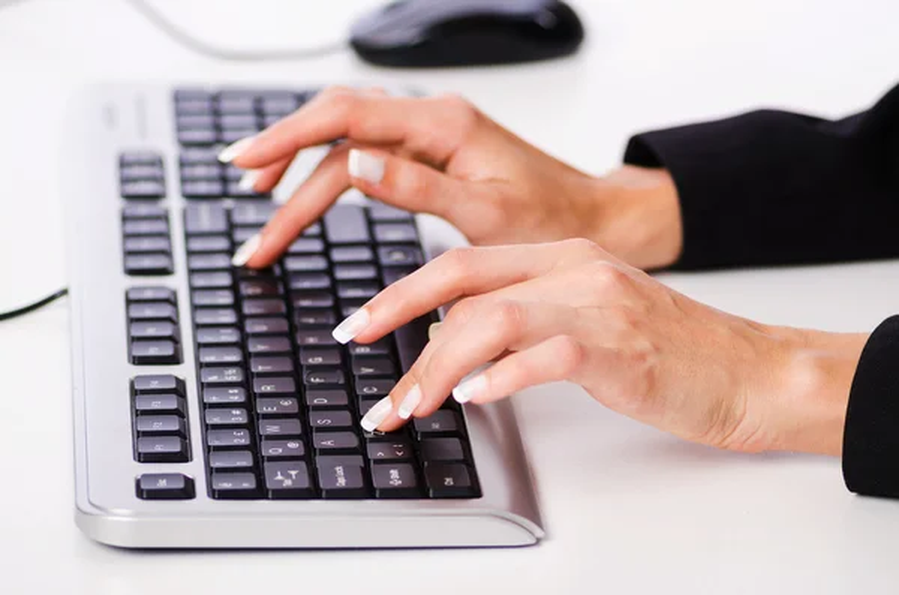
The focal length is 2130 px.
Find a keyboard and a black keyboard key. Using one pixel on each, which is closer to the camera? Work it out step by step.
Keyboard: pixel (255, 354), depth ≈ 82.8 cm
Black keyboard key: pixel (165, 487), depth ≈ 75.1 cm
Comparison: 75.1 < 82.8
Answer: black keyboard key
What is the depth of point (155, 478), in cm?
75.5
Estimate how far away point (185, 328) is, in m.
0.84
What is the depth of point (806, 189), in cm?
98.0
